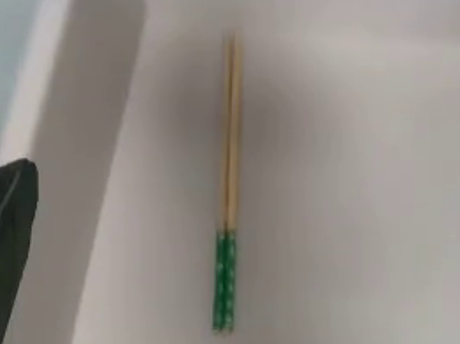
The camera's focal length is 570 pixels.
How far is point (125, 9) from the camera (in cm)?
41.5
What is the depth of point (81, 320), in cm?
42.6
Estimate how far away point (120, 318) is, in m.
0.42
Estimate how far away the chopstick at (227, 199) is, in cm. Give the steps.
True span ≈ 23.0 cm
Edges: (223, 331), (233, 36)
Span in the image = sqrt((233 - 223)^2 + (331 - 36)^2) = 295 px
Distance from the camera = focal length * true span / span in the image = 570 * 23.0 / 295 = 44.4 cm
